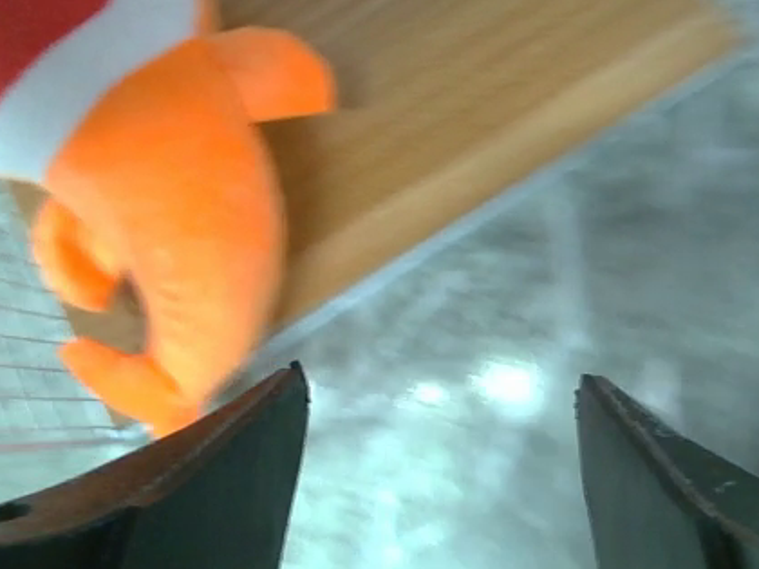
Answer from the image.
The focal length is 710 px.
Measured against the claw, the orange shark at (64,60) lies left.
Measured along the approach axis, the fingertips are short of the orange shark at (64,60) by 4.3 inches.
